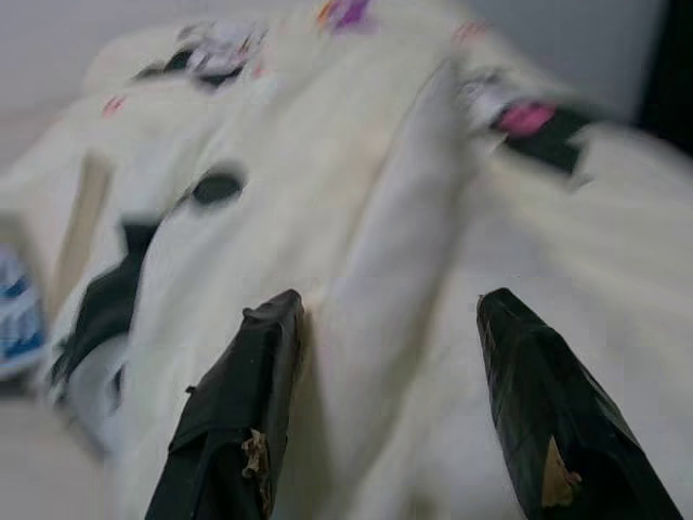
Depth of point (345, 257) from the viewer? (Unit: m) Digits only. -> 0.121
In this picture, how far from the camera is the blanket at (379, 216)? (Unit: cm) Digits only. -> 12.6
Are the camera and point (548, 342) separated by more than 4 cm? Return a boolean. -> true
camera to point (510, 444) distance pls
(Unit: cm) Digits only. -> 8.4
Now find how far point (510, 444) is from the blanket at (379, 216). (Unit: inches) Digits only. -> 2.6
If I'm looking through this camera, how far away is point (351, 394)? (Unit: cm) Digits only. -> 10.0
